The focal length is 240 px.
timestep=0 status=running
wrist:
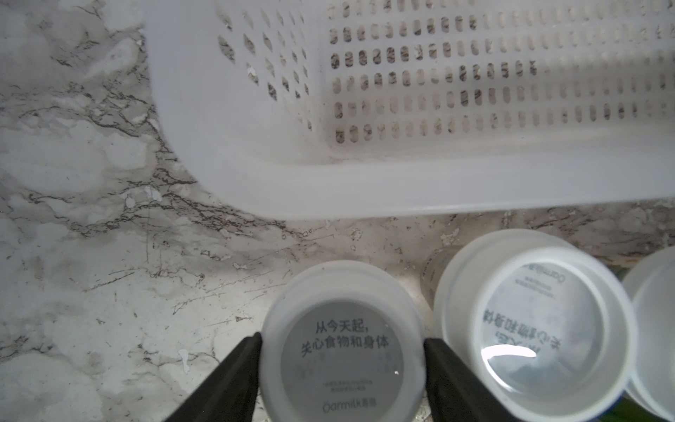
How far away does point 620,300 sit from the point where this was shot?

0.087 m.

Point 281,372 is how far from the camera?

I'd estimate 0.081 m.

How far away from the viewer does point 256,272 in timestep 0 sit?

The camera is 0.167 m from point 256,272 in timestep 0.

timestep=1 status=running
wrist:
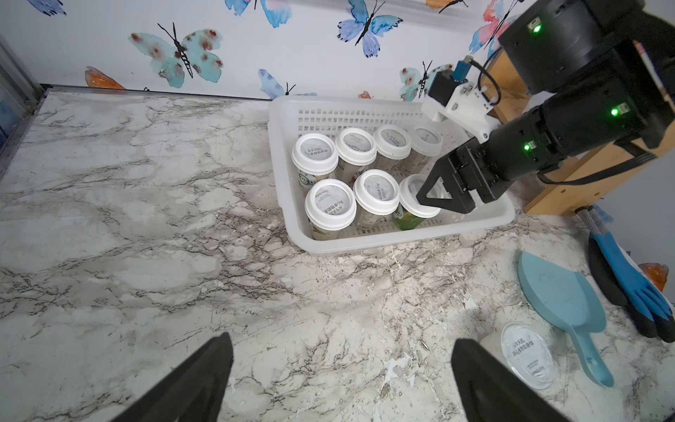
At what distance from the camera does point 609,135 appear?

Looks like 0.173 m.

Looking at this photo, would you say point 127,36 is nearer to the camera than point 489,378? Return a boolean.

false

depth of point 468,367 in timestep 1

The camera is 0.084 m from point 468,367 in timestep 1.

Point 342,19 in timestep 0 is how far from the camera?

Looks like 0.161 m.

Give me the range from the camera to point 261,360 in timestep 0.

Close to 0.083 m.

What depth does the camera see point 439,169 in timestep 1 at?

Roughly 0.266 m from the viewpoint.

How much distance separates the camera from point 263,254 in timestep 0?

Point 263,254 in timestep 0 sits about 0.167 m away.

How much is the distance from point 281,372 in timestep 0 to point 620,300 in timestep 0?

That's roughly 0.126 m.

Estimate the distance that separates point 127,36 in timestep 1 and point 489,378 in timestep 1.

I'd say 0.638 m.

